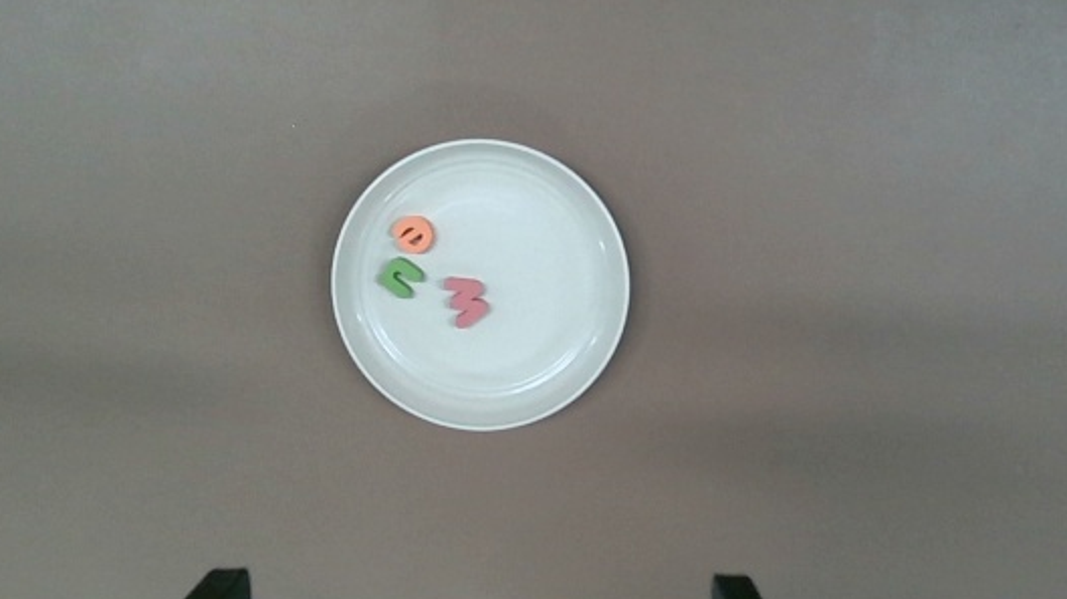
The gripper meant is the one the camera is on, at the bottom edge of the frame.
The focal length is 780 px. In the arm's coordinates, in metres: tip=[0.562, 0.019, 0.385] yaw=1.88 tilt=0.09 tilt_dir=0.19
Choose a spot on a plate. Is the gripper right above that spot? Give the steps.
Plate: at (523, 228)
Going straight down, the gripper lands at: (523, 281)
Error right in the picture ≈ 0.000 m
Error up in the picture ≈ 0.036 m
Picture right, in the arm's axes = (cos(yaw), sin(yaw)) = (cos(1.88), sin(1.88)) = (-0.304, 0.953)
Picture up, in the arm's axes = (-sin(yaw), cos(yaw)) = (-0.953, -0.304)
Move = error right · picture right + error up · picture up = 0.000 · (-0.304, 0.953) + 0.036 · (-0.953, -0.304) = (-0.034, -0.011) m
New position = tip + move = (0.562, 0.019) + (-0.034, -0.011) = (0.528, 0.008) m
Distance to move = √((-0.034)² + (-0.011)²) = 0.036 m
Lined up (within 0.02 m)? 0.036 ≥ 0.02, so no
